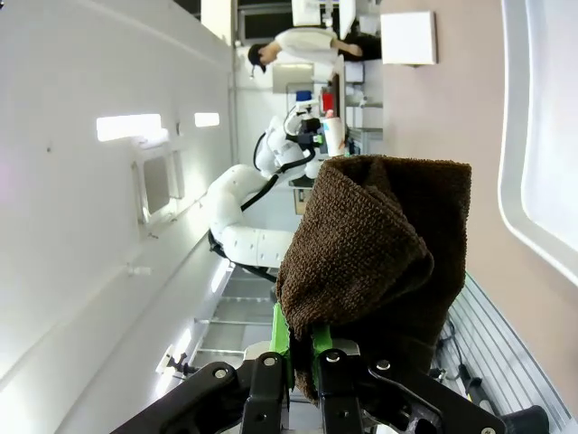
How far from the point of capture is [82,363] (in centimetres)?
186.2

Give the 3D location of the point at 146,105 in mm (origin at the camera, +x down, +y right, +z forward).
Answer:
(-1155, -1379, 2857)

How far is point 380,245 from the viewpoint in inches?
4.18

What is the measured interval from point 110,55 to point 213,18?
2.960 metres

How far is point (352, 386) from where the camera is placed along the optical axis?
0.273ft

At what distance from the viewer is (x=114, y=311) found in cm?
232.7

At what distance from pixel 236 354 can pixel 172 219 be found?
1.804 meters

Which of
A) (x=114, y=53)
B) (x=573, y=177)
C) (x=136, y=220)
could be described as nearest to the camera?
(x=573, y=177)

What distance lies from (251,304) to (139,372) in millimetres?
2276

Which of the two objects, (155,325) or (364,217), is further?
(155,325)

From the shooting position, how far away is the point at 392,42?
1.868ft

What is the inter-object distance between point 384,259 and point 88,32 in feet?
9.139

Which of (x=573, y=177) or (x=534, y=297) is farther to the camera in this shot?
(x=534, y=297)

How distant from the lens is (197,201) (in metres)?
4.050

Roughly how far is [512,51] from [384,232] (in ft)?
1.049

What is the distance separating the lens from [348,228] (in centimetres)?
11.0

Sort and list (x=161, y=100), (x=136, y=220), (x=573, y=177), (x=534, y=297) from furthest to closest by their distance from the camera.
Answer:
(x=161, y=100) > (x=136, y=220) > (x=534, y=297) > (x=573, y=177)

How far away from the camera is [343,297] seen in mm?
112

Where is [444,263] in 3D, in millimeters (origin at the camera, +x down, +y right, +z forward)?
(15, 61, 118)

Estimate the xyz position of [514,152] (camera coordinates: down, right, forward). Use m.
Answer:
(-0.079, 0.246, 0.295)

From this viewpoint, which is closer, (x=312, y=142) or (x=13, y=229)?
(x=312, y=142)

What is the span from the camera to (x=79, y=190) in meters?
2.003

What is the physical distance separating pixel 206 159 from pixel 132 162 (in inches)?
69.47
